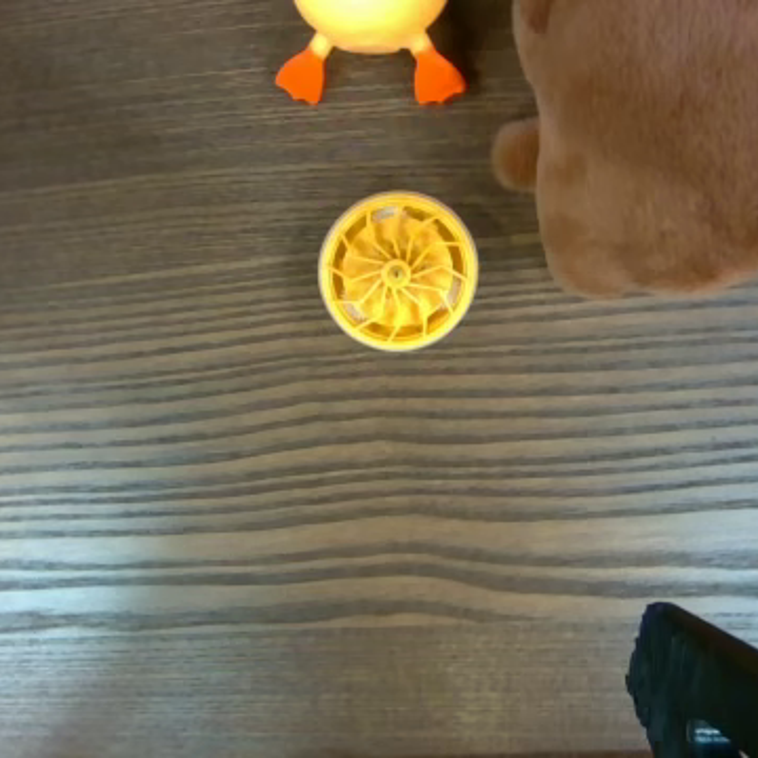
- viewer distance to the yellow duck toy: 199 millimeters
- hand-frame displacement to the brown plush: right 92 millimeters, up 53 millimeters, forward 93 millimeters
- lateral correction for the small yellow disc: right 27 millimeters
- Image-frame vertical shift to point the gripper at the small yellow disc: up
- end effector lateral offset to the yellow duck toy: right 15 millimeters
